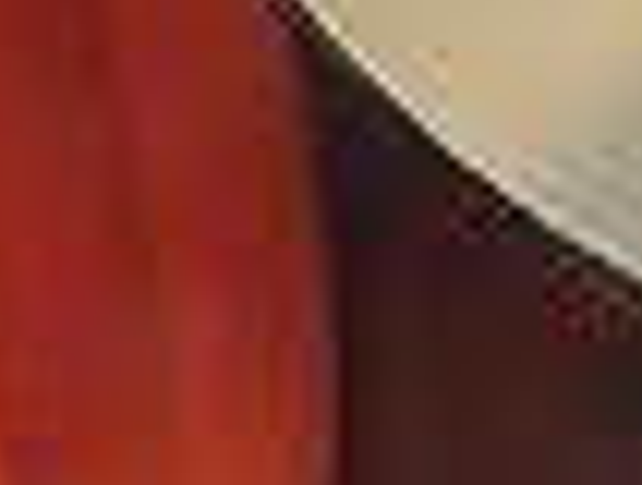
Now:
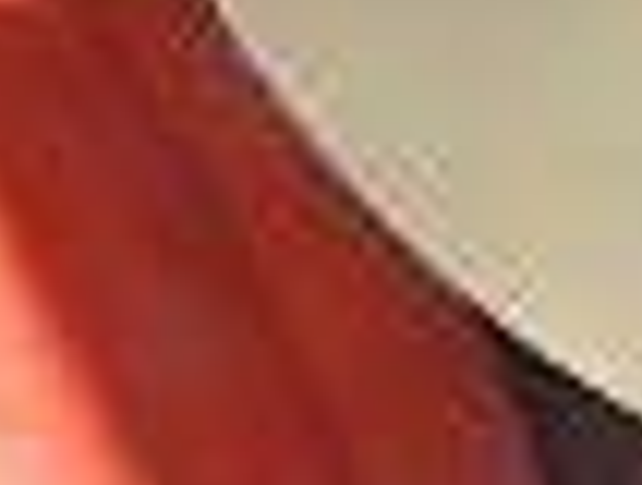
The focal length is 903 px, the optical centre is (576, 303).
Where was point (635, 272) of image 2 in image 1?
out of view
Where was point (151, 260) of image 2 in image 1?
out of view
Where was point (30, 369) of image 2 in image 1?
out of view
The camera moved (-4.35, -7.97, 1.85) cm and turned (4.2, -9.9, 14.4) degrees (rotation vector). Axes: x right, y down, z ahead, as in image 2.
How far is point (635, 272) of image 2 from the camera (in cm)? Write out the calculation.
Match in image 1: out of view, so can't triangulate
Estimated depth: about 32.9 cm
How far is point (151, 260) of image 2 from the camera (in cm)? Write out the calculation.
Match in image 1: out of view, so can't triangulate
Estimated depth: about 72.4 cm
